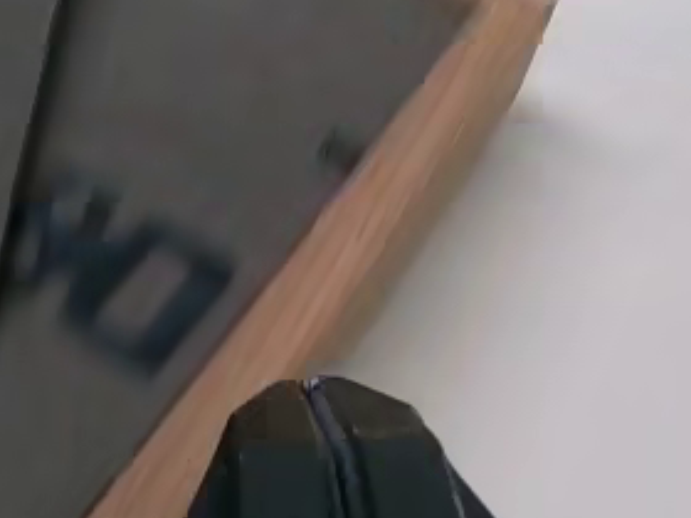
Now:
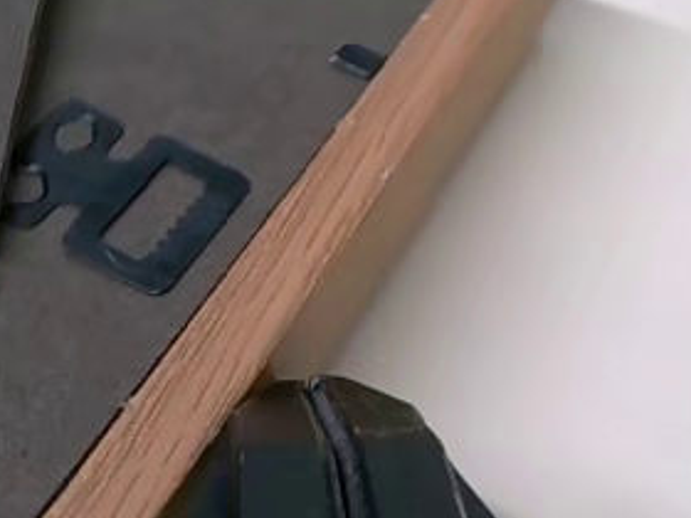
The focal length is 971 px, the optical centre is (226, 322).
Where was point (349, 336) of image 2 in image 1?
hidden
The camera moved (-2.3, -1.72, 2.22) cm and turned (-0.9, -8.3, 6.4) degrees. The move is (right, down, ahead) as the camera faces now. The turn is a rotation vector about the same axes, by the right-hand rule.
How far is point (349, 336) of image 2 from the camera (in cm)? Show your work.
Same point in image 1: hidden, so can't triangulate
Depth ≈ 13.7 cm
